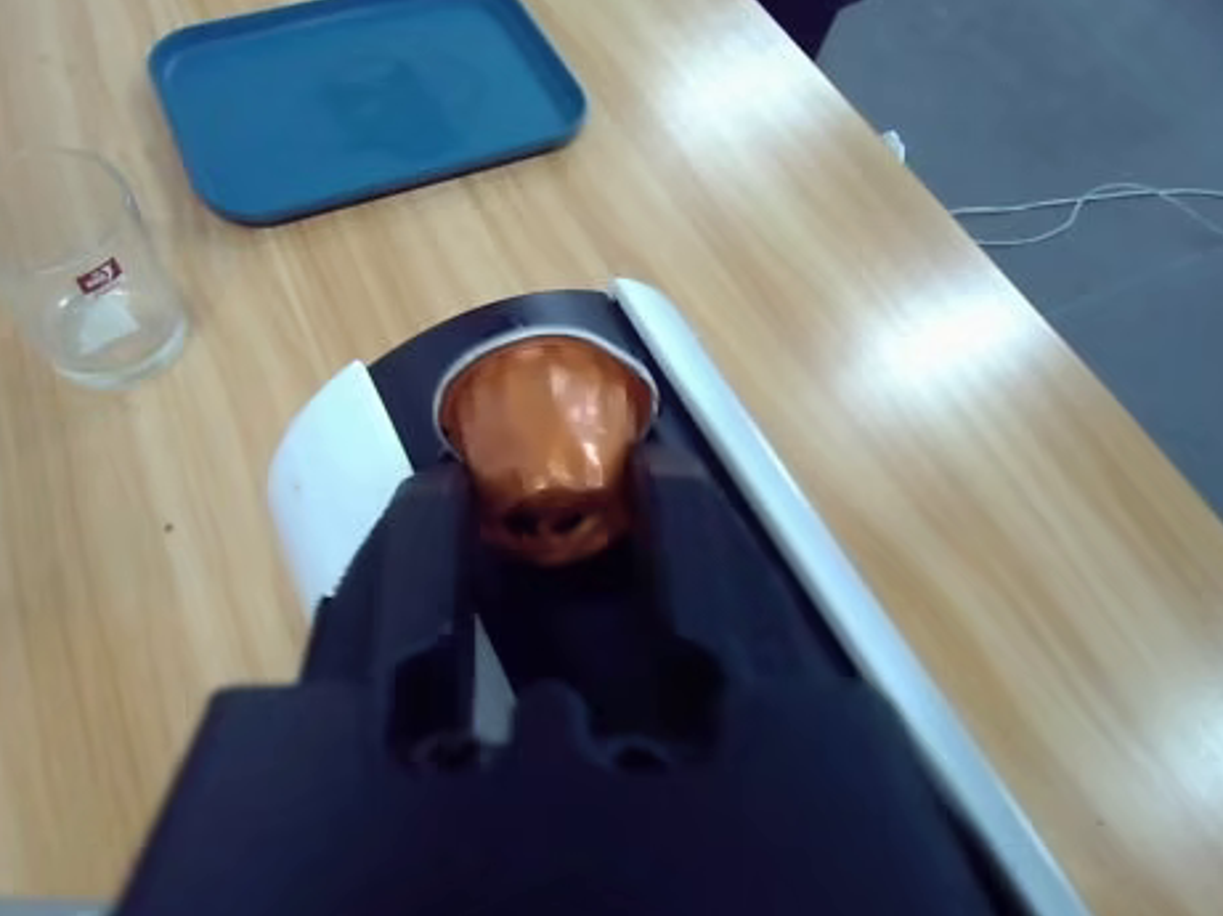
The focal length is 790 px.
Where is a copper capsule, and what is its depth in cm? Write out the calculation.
Pixel: (542, 412)
Opposite edges: (518, 335), (602, 547)
Size in pixels = √((602 - 518)² + (547 - 335)²) = 228 px
Real size ≈ 3.5 cm
Depth = focal length · real size / size in pixels = 790 · 3.5 / 228 = 12.1 cm
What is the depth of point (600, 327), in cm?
15.0
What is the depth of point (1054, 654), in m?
0.357
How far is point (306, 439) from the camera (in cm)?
14.2
